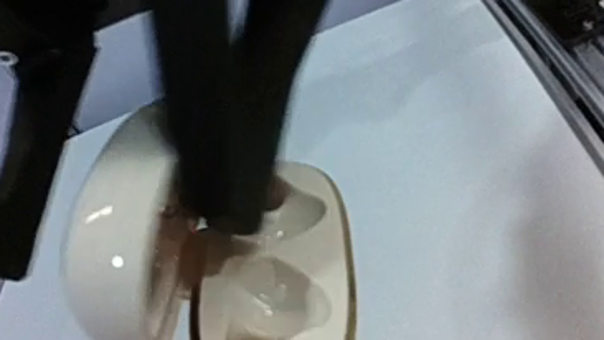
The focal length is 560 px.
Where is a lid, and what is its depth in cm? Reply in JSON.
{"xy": [122, 258], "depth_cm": 7.3}
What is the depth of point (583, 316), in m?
0.328
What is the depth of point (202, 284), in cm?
7.2
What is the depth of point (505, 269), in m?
0.391
